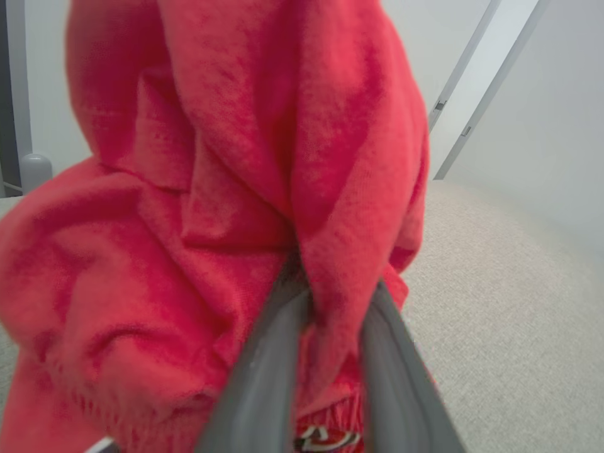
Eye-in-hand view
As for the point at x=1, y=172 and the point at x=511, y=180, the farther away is the point at x=511, y=180.
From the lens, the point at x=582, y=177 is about 58.9 centimetres away.
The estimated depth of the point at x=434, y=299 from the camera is 28.3 centimetres.
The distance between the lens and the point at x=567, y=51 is 59.0 centimetres.
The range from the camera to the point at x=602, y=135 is 55.6 centimetres.
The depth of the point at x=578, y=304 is 35.9 centimetres.
